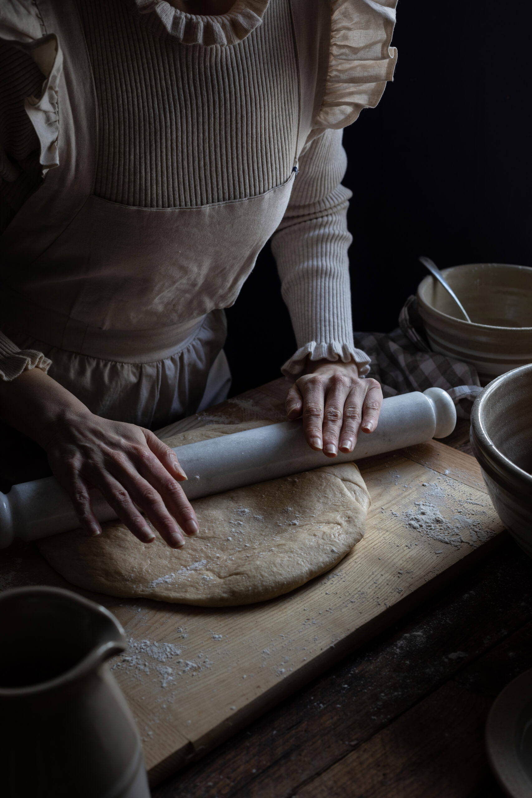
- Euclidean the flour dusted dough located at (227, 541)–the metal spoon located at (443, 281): 48.7 cm
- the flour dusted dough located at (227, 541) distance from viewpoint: 81.4 cm
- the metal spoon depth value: 109.5 cm
